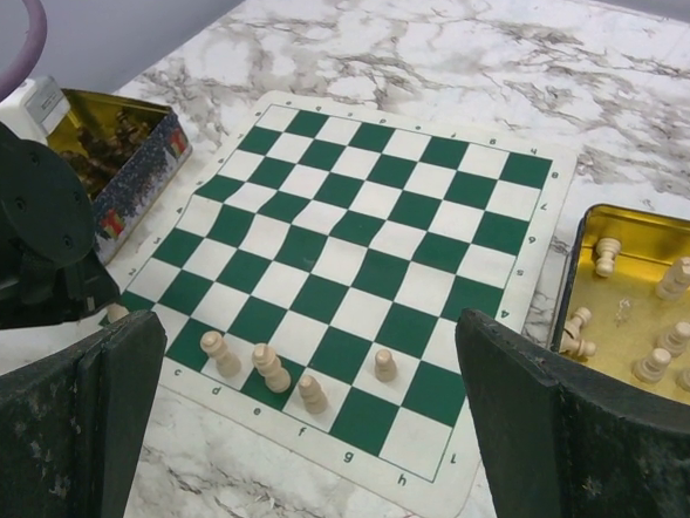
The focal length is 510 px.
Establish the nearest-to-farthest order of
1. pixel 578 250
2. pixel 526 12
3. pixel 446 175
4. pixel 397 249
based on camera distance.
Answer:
1. pixel 578 250
2. pixel 397 249
3. pixel 446 175
4. pixel 526 12

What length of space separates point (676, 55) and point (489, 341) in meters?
0.537

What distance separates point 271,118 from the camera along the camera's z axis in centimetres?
54.4

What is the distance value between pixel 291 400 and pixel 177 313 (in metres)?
0.127

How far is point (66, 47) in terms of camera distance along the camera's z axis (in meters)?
0.608

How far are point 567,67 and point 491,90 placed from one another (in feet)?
0.271

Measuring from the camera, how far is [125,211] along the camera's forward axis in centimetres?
46.5

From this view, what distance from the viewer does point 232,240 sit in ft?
1.486

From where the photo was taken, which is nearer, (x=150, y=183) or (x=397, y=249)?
(x=397, y=249)

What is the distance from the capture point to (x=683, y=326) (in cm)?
32.4

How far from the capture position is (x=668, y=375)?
0.334 m

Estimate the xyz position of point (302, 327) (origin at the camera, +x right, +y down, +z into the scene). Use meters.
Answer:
(-0.033, 0.053, 0.394)

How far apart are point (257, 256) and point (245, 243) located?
0.064 ft

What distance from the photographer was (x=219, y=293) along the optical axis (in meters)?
0.422

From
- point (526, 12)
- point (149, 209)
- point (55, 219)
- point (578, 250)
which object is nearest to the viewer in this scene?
point (55, 219)

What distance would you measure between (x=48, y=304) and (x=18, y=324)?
0.030 metres

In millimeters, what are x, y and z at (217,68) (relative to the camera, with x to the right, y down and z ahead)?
(-158, -234, 618)

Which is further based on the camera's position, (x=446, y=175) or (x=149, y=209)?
(x=149, y=209)

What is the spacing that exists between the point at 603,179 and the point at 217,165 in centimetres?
35.8

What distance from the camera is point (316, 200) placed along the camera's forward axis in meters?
0.466

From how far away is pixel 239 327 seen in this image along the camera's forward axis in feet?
1.318

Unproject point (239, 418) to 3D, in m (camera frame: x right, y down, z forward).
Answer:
(-0.075, 0.114, 0.359)

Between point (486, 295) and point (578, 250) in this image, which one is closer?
point (578, 250)
